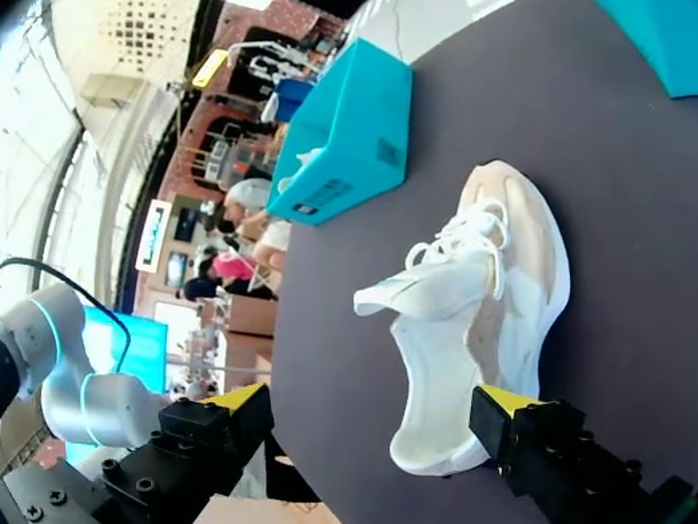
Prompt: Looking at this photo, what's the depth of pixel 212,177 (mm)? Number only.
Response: 4735

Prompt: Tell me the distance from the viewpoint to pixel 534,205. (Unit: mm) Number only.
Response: 197

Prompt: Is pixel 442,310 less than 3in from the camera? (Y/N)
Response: N

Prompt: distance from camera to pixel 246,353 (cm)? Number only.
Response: 252.5

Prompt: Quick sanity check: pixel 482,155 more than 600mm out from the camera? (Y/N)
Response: N

